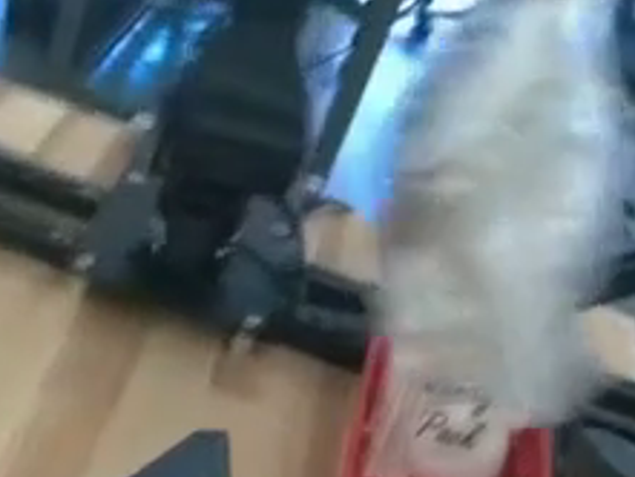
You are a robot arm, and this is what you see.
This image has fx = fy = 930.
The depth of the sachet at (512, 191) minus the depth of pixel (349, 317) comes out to -0.468m.
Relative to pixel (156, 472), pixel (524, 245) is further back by 0.060m.
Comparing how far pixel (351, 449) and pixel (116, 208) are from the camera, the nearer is pixel (351, 449).
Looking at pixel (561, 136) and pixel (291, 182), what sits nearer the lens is pixel (561, 136).
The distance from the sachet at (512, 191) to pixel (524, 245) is 0.009m.
